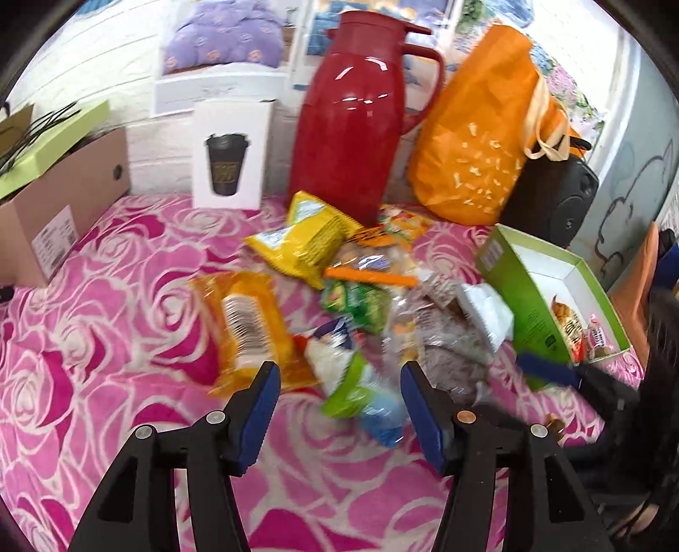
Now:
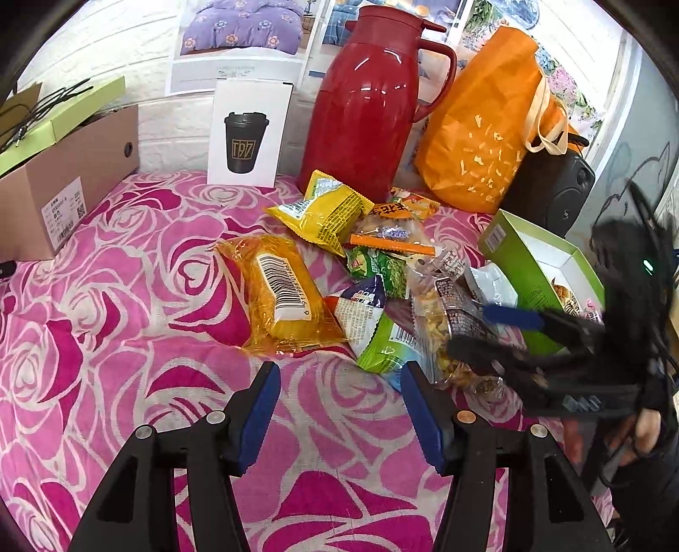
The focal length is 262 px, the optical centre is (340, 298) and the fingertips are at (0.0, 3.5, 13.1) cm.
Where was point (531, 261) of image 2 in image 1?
[527, 280]
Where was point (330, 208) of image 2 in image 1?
[308, 236]
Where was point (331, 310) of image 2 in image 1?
[301, 352]
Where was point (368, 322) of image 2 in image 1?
[338, 365]
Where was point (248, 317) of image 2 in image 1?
[220, 357]
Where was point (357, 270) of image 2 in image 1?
[333, 305]
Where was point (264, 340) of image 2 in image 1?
[233, 382]
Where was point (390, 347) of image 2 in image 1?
[358, 392]
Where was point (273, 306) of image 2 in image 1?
[237, 353]
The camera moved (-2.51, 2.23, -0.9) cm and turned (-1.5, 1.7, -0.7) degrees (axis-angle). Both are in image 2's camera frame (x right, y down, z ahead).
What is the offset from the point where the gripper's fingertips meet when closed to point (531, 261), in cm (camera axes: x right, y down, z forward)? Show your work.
Same point in image 1: (527, 280)
Lens distortion: too large to triangulate
Estimated depth: about 25.0 cm
Right of the camera: about 22.7 cm
Down from the camera: about -4.3 cm
Offset = (right, down, depth) - fingertips = (22.7, -4.3, 25.0) - (0.0, 3.5, 13.1) = (22.7, -7.8, 11.9) cm
Between the fingers? no
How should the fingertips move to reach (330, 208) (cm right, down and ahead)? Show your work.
Same point in image 1: (308, 236)
Lens distortion: small
Corrected for the turn = (308, 236) rotated by (1.5, -1.7, 0.7) degrees = (301, 228)
Disparity in x = 301 - 330 = -29 px
Pixels from centre = 301 - 340 = -39 px
Depth = (focal length * move right - pixels from centre * move ahead) / disparity = (262 * (-2.51) - (-39) * (-0.9)) / (-29) = (-657.62 - 35.1) / (-29) = -692.72 / (-29) = 23.9 cm
Right of the camera: about -1.0 cm
Down from the camera: about -8.5 cm
Offset = (right, down, depth) - fingertips = (-1.0, -8.5, 23.9) - (0.0, 3.5, 13.1) = (-1.0, -12.0, 10.8) cm
Between the fingers? no
